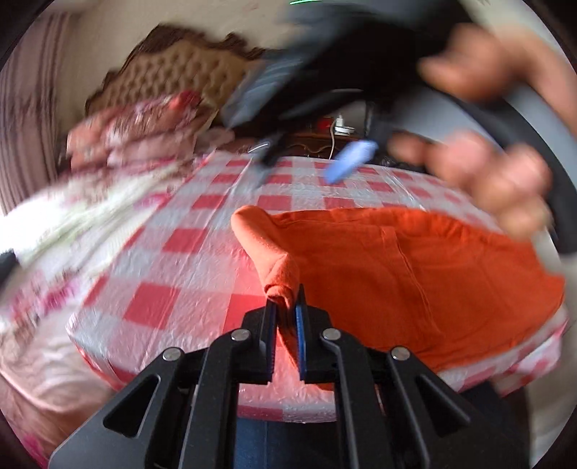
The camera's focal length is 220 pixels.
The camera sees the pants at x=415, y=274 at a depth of 244 millimetres.
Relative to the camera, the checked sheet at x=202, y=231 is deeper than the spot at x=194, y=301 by 99 millimetres.
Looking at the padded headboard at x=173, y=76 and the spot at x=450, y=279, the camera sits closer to the spot at x=450, y=279.
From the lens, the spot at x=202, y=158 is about 1082 millimetres away.
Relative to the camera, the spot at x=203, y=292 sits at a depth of 218 millimetres.
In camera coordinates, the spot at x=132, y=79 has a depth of 1197 millimetres.
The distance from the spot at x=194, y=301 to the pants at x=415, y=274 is 259 millimetres.
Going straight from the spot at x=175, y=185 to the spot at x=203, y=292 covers 703 millimetres.
